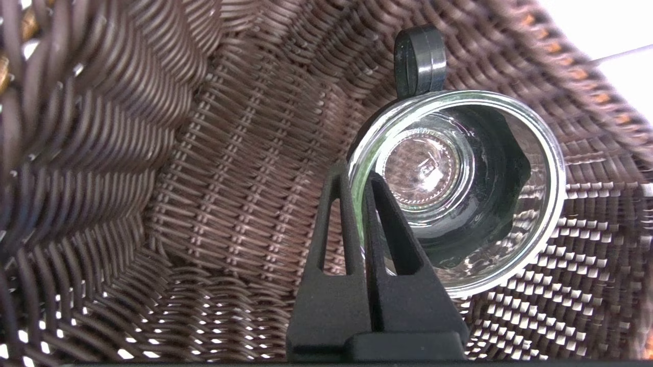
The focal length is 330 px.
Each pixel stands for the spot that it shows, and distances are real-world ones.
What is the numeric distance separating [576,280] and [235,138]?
0.746 feet

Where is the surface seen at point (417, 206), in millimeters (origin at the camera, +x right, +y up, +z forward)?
(54, -12, 193)

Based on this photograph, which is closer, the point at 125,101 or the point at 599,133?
the point at 125,101

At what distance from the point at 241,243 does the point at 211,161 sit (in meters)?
0.049

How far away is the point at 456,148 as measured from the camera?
189 mm

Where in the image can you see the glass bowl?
(459, 188)

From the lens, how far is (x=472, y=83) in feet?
0.559

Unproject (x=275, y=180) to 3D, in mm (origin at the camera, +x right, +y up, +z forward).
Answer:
(-29, 3, 193)

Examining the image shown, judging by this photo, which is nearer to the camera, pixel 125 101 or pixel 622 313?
pixel 125 101

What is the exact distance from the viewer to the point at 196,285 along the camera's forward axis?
170 millimetres

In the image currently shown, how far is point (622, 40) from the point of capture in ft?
0.449

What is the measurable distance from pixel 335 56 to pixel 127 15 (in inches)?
4.38

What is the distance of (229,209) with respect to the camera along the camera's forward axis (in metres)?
0.183

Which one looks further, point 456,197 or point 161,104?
point 456,197

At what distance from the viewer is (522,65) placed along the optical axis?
15.0 centimetres

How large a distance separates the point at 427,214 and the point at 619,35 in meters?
0.116

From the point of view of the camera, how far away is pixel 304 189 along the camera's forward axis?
7.91 inches

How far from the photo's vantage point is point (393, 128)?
0.152 meters
